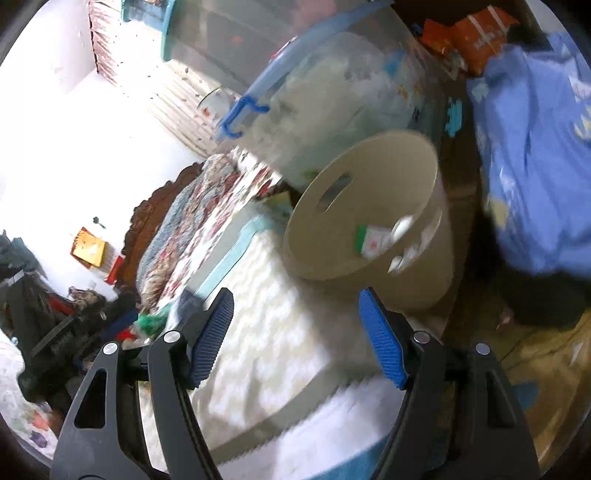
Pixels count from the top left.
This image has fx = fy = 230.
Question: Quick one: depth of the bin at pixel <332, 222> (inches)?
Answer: 13.0 in

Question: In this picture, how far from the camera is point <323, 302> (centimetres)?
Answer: 19.5 cm

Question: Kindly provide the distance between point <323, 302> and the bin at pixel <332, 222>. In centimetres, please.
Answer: 15.9 cm

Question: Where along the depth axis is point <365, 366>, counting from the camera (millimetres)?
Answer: 141 mm

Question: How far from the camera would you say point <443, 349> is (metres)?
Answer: 0.063 m

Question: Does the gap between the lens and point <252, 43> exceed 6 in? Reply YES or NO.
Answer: YES

